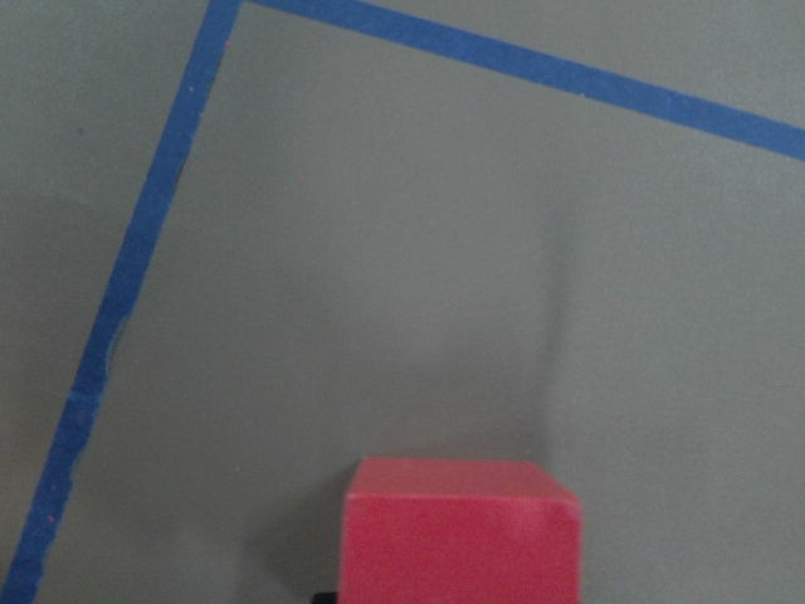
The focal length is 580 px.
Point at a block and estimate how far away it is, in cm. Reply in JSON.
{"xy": [440, 531], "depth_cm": 12.6}
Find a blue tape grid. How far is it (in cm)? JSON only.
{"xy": [487, 53], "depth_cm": 18.8}
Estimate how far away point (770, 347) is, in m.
0.178
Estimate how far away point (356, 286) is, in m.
0.181
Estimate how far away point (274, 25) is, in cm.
19.0
